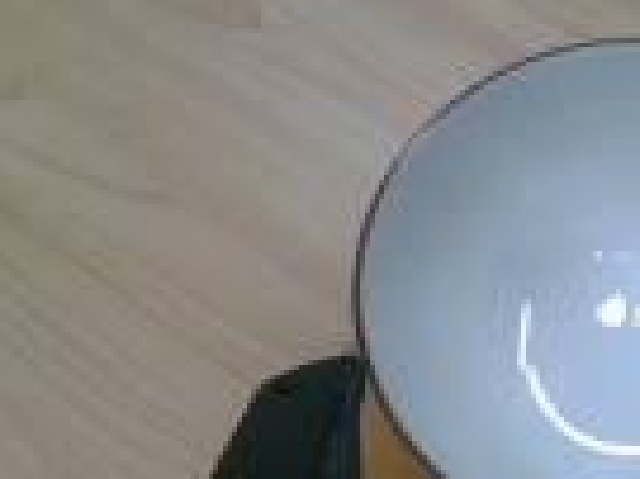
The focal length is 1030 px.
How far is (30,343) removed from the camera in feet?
0.996

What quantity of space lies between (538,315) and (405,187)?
1.53 inches

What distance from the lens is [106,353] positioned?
0.297 m

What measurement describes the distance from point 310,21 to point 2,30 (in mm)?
100

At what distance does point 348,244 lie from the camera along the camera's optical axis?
11.72 inches

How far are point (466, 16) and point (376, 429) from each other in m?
0.136

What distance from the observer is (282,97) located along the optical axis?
12.79 inches

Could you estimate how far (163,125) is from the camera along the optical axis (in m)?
0.329

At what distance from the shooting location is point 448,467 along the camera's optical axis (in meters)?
0.191

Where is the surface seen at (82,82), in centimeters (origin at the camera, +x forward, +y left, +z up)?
(34.2, 7.2, 4.7)

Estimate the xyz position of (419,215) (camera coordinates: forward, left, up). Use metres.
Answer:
(0.218, -0.022, 0.005)

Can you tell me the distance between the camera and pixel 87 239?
0.316m

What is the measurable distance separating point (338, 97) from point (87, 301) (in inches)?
3.75

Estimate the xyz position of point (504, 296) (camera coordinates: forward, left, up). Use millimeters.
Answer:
(216, -39, -12)

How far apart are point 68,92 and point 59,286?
0.218 feet

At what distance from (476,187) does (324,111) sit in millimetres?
106

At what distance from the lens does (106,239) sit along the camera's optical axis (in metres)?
0.314

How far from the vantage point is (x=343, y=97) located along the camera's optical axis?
1.052ft
